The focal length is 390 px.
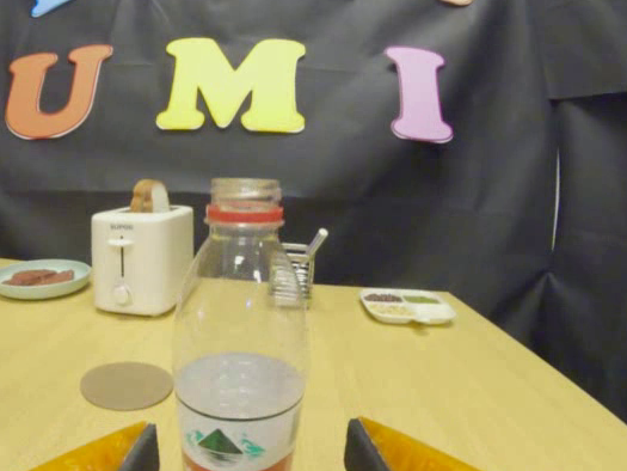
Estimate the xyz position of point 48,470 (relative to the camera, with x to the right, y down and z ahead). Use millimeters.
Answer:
(-77, 80, 76)

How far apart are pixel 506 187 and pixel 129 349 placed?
2.971ft

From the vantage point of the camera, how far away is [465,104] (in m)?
0.88

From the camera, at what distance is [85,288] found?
1.987 ft

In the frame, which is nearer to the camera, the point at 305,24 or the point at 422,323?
the point at 422,323

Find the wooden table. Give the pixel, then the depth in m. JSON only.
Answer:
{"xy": [526, 396], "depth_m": 0.366}

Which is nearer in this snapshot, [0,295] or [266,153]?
[0,295]

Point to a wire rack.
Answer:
(301, 269)

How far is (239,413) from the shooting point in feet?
0.48

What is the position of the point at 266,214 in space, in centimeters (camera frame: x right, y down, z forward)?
(-1.9, -1.0, 15.8)

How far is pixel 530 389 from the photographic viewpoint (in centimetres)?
38.2

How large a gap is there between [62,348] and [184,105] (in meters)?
0.68

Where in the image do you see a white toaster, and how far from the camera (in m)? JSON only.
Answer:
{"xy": [141, 255], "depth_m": 0.506}

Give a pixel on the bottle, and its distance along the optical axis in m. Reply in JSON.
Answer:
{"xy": [240, 360], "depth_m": 0.147}

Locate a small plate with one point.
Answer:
(40,279)

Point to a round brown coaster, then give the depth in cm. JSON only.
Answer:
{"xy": [125, 385], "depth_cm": 33.4}

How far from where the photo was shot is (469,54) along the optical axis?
875 millimetres

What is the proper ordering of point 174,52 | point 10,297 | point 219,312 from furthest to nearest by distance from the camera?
point 174,52
point 10,297
point 219,312

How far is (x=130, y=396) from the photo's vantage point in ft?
1.04

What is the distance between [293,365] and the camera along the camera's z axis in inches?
6.20

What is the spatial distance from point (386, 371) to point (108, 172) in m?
0.78

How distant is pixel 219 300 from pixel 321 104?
803mm

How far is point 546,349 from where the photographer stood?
862 mm
